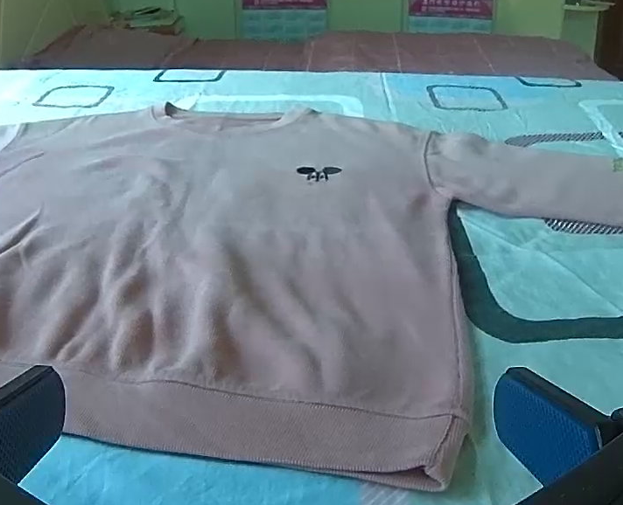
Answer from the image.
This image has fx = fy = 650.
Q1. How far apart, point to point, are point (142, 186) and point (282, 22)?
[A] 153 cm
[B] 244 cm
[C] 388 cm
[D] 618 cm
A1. B

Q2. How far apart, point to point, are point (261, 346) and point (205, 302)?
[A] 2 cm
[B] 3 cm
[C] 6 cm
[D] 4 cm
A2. C

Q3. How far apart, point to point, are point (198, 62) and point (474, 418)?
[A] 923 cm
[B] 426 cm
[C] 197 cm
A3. C

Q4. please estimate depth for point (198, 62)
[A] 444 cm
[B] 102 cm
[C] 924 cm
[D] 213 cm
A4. D

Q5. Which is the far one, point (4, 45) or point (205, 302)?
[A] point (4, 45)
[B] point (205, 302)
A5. A

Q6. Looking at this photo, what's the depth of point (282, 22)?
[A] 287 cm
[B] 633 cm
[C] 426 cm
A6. A

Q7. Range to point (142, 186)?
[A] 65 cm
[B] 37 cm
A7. A

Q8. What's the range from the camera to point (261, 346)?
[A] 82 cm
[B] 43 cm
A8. B

